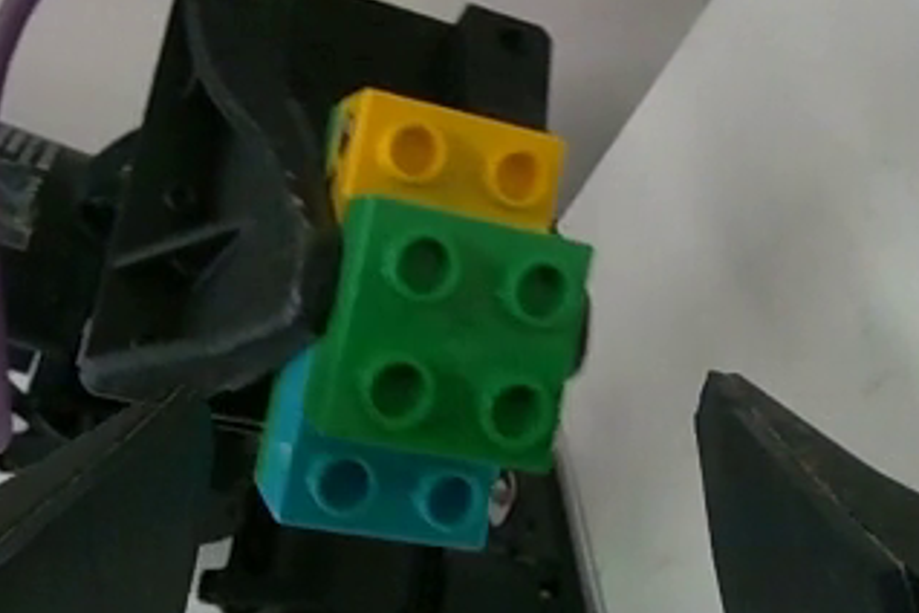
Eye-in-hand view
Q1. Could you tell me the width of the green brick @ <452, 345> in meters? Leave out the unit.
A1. 0.034

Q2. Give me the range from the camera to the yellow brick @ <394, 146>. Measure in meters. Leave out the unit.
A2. 0.165

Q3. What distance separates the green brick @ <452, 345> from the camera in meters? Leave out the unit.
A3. 0.155

